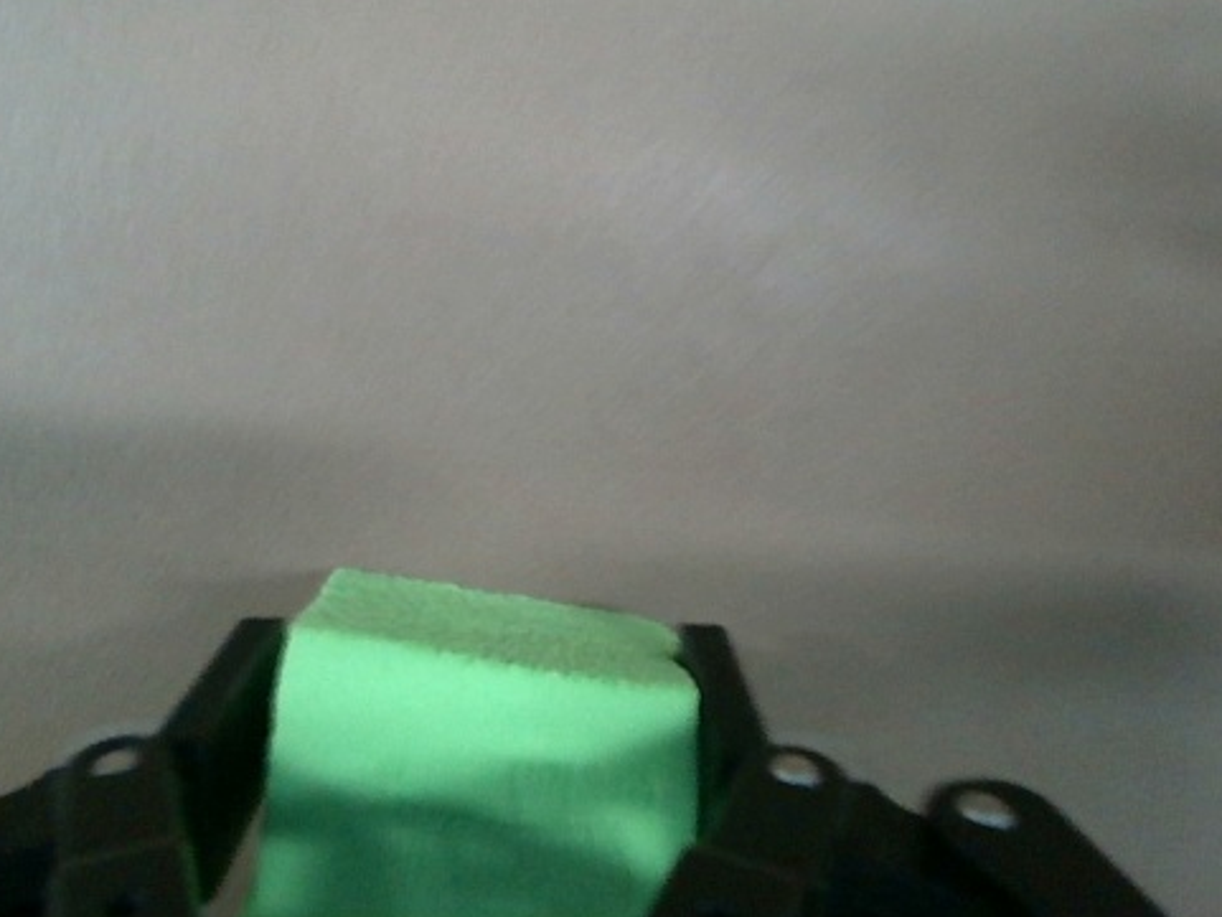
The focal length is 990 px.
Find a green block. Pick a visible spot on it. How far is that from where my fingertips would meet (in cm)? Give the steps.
Where the fingertips would meet: pixel (479, 701), depth ~ 16.4 cm
Green block: pixel (486, 750), depth ~ 12.5 cm
Ahead = object depth - fingertip depth = 12.5 - 16.4 = -3.9 cm
Right of the fingertips ~ 0.3 cm
Down from the fingertips ~ -0.9 cm
Total distance = sqrt(ahead**2 + right**2 + down**2) = sqrt((-3.9)**2 + 0.3**2 + (-0.9)**2) = 4.0 cm
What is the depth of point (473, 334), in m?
0.181
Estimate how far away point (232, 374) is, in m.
0.177
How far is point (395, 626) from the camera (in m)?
0.139
